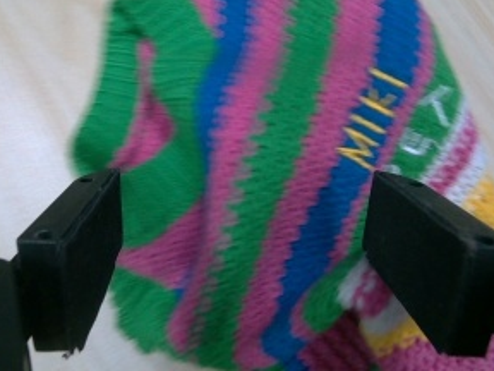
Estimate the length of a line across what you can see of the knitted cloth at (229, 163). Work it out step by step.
True size ≈ 14.4 cm
Opposite edges: (76, 162), (484, 165)
Size in pixels = √((484 − 76)² + (165 − 162)²) = 408 px
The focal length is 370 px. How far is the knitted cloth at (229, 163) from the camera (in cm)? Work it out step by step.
Distance = focal length × true size / size in pixels = 370 × 14.4 / 408 = 13.1 cm
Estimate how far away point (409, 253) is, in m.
0.08
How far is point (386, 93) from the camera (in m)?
0.12
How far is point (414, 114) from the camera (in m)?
0.12
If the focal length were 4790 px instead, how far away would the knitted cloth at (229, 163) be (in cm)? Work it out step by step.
Distance = focal length × true size / size in pixels = 4790 × 14.4 / 408 = 169.1 cm
